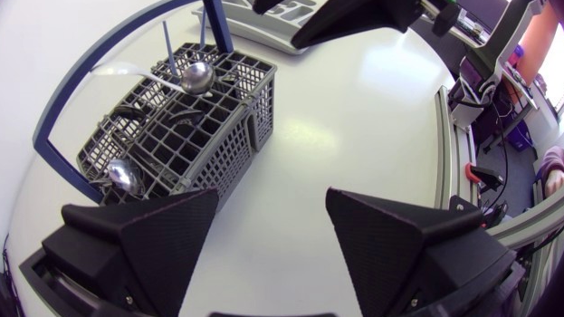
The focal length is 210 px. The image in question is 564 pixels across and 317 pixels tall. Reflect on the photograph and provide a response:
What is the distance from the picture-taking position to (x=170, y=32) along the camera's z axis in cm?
46.6

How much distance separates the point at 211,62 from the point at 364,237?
22.5 cm

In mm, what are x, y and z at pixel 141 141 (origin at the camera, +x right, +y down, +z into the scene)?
(-127, -13, 155)

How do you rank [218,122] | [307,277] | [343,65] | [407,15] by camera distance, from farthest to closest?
[343,65]
[307,277]
[218,122]
[407,15]

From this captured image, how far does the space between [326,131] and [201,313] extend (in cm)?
31.5

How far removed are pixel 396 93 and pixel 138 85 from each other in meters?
0.451

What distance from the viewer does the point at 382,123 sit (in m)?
0.327

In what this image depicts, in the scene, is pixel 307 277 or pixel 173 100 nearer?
pixel 173 100

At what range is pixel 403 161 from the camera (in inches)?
11.57

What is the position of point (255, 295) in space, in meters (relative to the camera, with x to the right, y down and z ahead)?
(-0.029, 0.165, 0.205)

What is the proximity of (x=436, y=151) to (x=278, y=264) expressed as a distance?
0.333 metres

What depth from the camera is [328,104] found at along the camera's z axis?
1.112ft

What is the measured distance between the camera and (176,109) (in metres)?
0.178

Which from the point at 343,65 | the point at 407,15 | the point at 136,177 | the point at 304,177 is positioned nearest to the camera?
the point at 407,15

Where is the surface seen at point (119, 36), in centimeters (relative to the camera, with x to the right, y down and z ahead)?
(-11.0, -8.1, 8.8)

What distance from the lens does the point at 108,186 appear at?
5.24 inches

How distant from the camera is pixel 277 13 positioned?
1.477 feet

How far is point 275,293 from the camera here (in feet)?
0.680

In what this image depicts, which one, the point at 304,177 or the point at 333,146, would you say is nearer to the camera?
the point at 304,177

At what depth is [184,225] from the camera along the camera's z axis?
68 mm

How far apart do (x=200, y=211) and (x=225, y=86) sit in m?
0.144

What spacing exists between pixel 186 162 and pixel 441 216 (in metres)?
0.164

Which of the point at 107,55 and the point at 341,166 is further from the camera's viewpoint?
the point at 107,55
